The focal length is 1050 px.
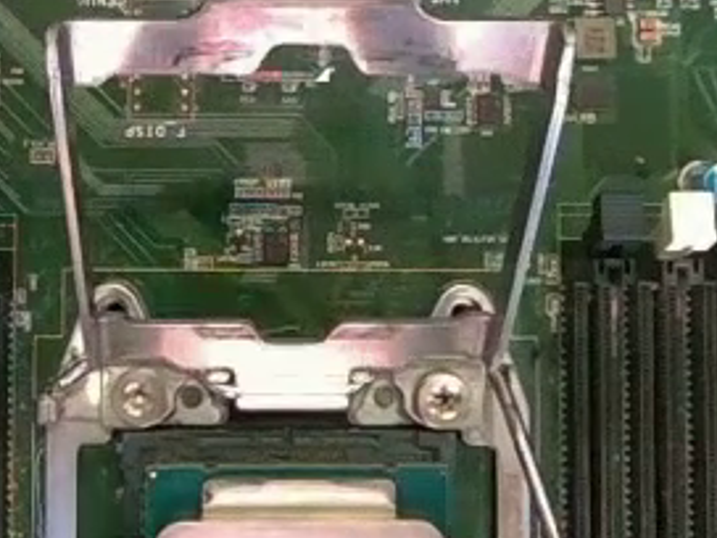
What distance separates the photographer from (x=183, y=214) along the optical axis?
0.540 feet

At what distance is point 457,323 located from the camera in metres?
0.168

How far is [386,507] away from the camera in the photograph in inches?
6.27

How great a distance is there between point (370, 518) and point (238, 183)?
2.15 inches

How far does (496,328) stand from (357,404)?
0.024 meters

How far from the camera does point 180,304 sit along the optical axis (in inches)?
6.49

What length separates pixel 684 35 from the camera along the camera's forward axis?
17.4cm

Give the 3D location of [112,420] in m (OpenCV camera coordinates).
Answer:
(-0.038, 0.023, 0.159)

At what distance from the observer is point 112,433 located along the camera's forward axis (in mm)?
161

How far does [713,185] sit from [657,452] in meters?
0.042

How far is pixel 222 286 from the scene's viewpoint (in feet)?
0.543

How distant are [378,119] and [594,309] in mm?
45

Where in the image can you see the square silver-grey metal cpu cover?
[307, 38]

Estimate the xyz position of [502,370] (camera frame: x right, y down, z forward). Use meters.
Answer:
(0.022, 0.016, 0.170)

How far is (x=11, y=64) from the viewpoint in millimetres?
161
